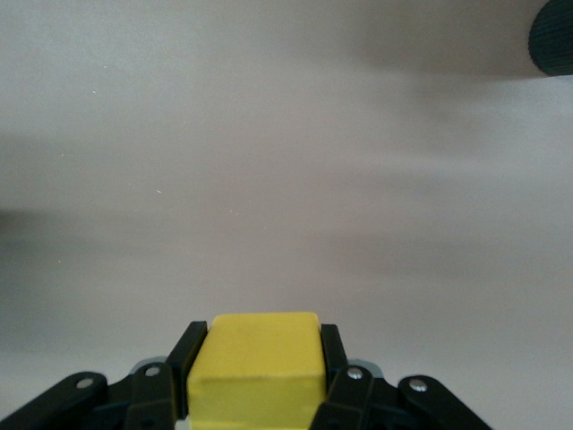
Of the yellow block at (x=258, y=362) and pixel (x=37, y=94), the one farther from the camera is pixel (x=37, y=94).
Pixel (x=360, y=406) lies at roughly 96 millimetres from the camera.
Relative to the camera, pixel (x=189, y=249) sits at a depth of 496 millimetres.
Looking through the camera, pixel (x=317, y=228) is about 492 millimetres away.
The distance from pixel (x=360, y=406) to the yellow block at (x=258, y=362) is 42 millimetres.
